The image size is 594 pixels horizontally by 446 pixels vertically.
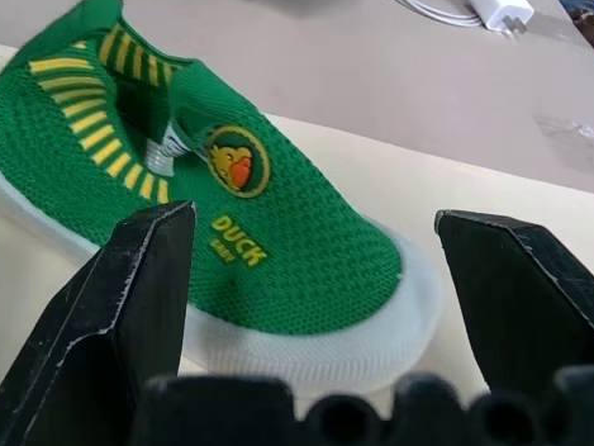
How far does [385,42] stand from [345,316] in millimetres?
231

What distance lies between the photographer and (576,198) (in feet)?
0.84

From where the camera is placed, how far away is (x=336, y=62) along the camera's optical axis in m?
0.28

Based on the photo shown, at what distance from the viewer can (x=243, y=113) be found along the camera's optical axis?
14.5 cm

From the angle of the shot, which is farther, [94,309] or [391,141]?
[391,141]

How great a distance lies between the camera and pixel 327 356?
0.14 metres

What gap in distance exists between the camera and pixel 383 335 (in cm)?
14.8

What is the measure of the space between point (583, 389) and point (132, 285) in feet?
0.18

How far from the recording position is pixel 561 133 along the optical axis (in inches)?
11.93

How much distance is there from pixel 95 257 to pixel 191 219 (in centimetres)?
3.1

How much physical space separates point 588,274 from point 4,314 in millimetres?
136

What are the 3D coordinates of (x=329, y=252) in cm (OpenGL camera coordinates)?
(0.9, -0.8, -14.5)

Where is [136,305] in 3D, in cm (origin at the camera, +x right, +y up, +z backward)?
(-2.1, -1.1, -6.6)

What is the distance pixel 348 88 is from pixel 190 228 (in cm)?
18.9

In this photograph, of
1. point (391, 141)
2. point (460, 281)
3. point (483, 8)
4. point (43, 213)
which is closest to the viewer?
point (460, 281)

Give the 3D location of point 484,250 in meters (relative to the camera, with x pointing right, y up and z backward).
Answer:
(0.032, -0.005, -0.088)

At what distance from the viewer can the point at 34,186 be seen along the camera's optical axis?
0.483 ft

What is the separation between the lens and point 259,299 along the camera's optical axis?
146 millimetres

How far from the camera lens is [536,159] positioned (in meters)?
0.27

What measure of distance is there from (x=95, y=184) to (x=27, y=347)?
0.317 ft

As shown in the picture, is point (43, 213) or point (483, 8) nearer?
point (43, 213)

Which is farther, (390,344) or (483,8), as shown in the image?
(483,8)

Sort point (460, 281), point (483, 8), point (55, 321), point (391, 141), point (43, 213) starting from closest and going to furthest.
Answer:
point (55, 321) < point (460, 281) < point (43, 213) < point (391, 141) < point (483, 8)
